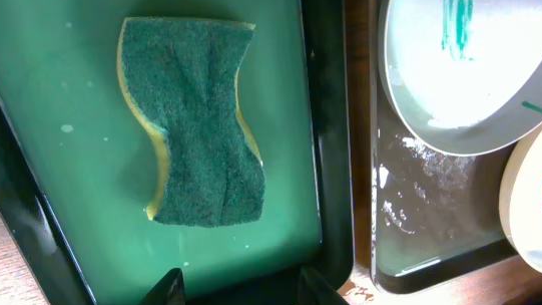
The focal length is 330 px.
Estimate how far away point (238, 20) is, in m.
0.187
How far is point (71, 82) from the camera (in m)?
0.177
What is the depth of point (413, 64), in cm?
22.7
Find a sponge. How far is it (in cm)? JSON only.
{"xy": [193, 119], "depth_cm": 17.8}
